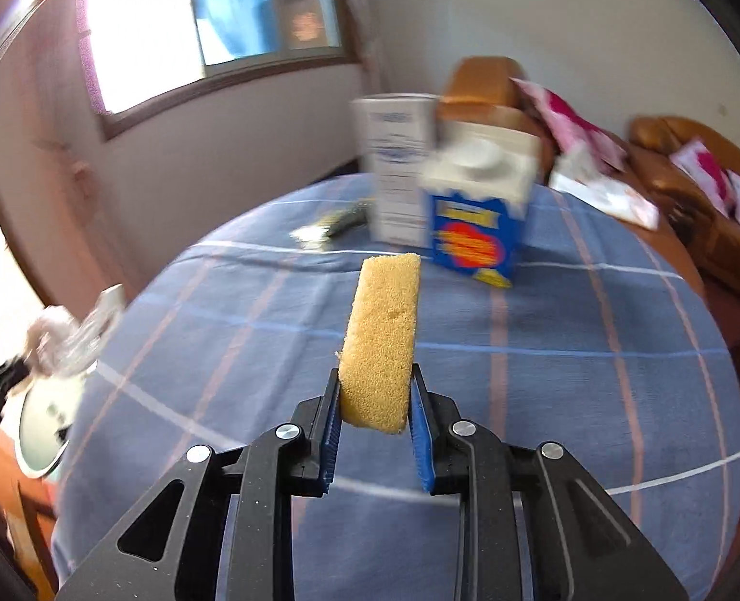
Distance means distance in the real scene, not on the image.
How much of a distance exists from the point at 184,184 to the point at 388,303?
1.360 metres

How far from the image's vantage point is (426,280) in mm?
225

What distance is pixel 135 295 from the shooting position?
2.874ft

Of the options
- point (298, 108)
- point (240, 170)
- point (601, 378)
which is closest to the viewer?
point (601, 378)

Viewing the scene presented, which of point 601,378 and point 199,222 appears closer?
point 601,378

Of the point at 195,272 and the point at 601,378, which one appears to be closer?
the point at 601,378

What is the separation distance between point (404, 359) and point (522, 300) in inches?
5.07

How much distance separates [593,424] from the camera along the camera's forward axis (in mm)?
119

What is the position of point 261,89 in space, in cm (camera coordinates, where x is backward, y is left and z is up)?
(-120.1, 57.9, 112.2)

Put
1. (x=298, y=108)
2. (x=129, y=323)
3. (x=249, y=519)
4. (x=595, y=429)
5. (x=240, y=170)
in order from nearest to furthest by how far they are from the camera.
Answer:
(x=249, y=519)
(x=595, y=429)
(x=129, y=323)
(x=240, y=170)
(x=298, y=108)

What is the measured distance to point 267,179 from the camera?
1.483 meters

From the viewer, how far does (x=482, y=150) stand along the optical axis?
165mm

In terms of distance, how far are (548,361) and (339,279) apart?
166 millimetres

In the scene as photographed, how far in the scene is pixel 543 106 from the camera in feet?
2.735

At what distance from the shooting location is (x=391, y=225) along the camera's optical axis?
9.99 inches

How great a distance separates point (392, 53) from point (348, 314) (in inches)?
97.71

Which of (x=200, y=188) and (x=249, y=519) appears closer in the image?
(x=249, y=519)

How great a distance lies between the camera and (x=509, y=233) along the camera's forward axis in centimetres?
18.2

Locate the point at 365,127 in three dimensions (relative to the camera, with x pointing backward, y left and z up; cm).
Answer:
(-20.0, 0.3, 13.2)

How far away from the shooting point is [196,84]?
89.2 centimetres

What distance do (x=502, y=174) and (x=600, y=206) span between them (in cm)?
80.6

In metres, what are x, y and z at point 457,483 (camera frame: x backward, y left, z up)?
(-0.063, -0.022, -0.047)

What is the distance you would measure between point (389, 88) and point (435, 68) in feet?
1.323
